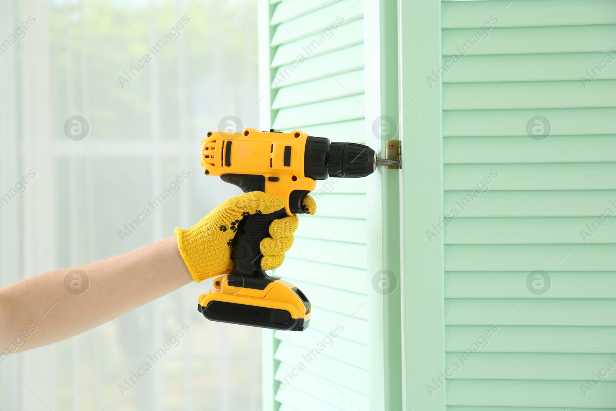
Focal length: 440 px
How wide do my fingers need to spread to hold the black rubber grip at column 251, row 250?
0.034 metres
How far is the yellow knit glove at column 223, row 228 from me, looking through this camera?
0.483 metres
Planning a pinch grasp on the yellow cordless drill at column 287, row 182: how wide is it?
0.208 metres
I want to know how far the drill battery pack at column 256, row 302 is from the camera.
0.472 metres
